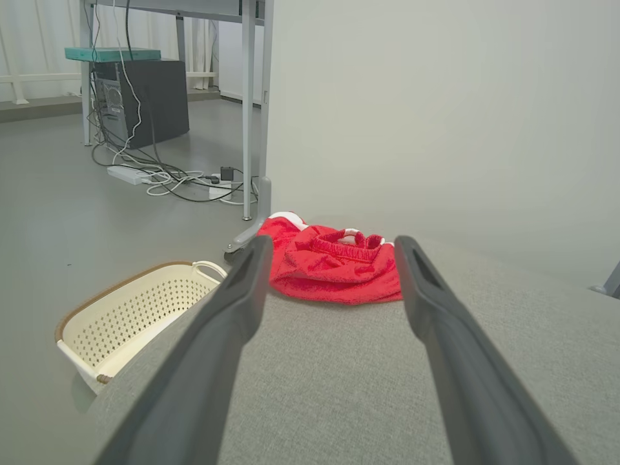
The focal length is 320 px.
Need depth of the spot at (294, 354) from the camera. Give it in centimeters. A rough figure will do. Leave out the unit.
32
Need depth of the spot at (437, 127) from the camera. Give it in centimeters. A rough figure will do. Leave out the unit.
72
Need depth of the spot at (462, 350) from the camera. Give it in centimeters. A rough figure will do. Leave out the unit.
6
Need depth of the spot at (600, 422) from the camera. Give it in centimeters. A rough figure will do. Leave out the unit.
26
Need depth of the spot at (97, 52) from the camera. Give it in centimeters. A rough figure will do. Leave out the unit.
153
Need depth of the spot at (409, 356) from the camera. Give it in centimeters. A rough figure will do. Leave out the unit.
32
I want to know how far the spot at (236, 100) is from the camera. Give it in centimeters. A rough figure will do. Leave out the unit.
364
